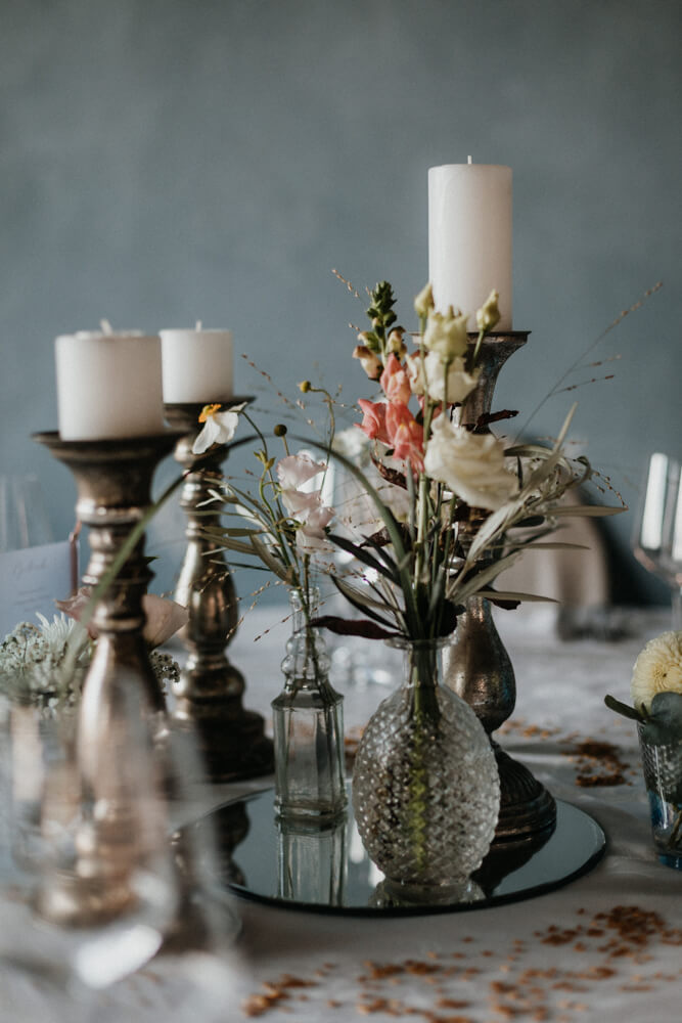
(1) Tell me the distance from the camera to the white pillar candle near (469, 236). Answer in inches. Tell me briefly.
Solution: Estimated at 40.3 in.
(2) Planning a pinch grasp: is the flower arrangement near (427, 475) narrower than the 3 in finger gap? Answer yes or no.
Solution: no
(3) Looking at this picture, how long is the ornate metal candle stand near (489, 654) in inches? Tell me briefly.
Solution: Around 12.2 in, longest side.
